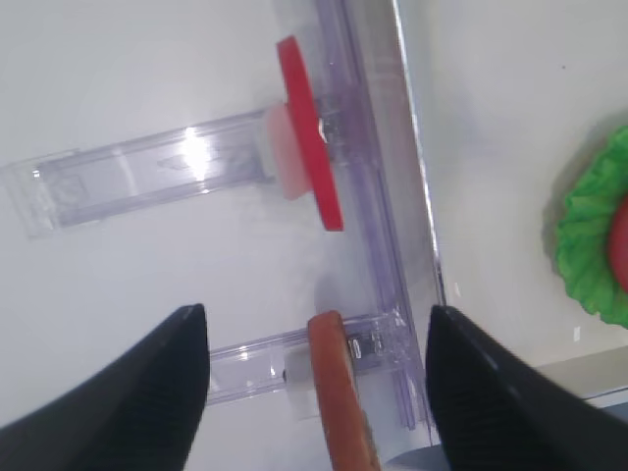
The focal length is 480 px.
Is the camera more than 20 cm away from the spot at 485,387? no
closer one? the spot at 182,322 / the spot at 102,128 The spot at 182,322 is in front.
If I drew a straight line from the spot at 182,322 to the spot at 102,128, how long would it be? I'd say 16.9 cm.
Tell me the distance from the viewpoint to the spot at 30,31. The camera is 22.4 cm from the spot at 30,31.
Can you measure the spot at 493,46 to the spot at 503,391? About 20.2 cm.
